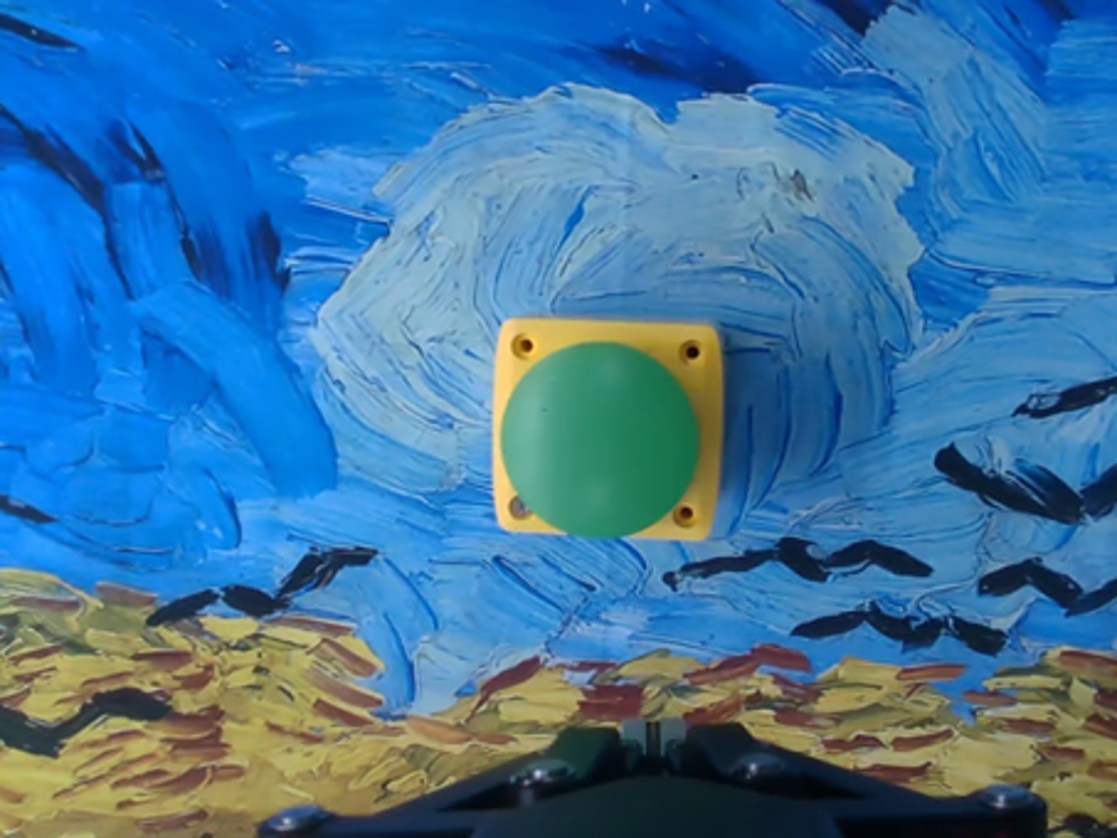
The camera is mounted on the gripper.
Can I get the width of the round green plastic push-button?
I'd say 58 mm.

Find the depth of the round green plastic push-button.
Its depth is about 330 mm.

